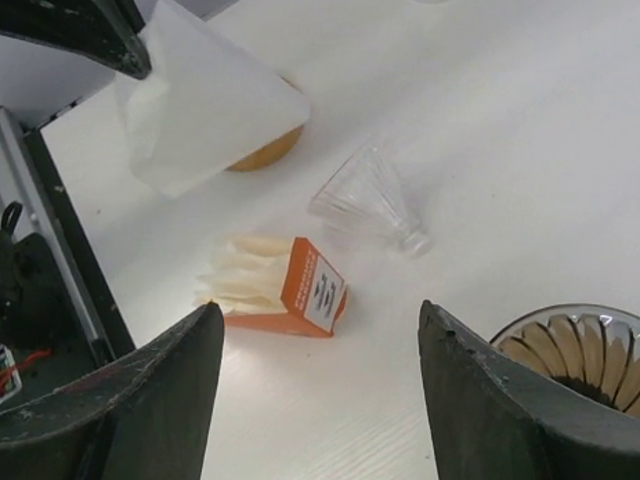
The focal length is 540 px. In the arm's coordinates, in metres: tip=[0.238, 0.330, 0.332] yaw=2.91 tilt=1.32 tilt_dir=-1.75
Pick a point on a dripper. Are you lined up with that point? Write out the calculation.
Dripper: pixel (611, 370)
Where the gripper would land if lowered straight down: (402, 436)
Offset right in the image ~ 0.117 m
Offset up in the image ~ 0.013 m
Image right, in the arm's axes = (cos(yaw), sin(yaw)) = (cos(2.91), sin(2.91)) = (-0.973, 0.230)
Image up, in the arm's axes = (-sin(yaw), cos(yaw)) = (-0.230, -0.973)
Move = offset right * image right + offset up * image up = 0.117 * (-0.973, 0.230) + 0.013 * (-0.230, -0.973) = (-0.117, 0.014) m
Target = tip + move = (0.238, 0.330) + (-0.117, 0.014) = (0.121, 0.344) m
Distance to move = sqrt((-0.117)**2 + 0.014**2) = 0.118 m
Lined up (within 0.02 m)? 0.118 >= 0.02, so no
